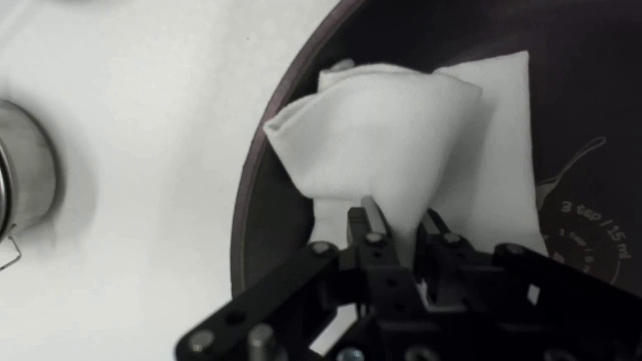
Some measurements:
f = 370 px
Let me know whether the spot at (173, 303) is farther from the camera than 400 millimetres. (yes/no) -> No.
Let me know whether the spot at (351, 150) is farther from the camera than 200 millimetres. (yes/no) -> No.
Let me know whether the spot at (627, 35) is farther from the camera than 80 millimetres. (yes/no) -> Yes.
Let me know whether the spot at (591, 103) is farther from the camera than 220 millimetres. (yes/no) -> No.
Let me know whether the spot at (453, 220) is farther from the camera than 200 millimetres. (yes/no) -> No.
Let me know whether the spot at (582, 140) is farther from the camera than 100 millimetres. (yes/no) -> Yes.
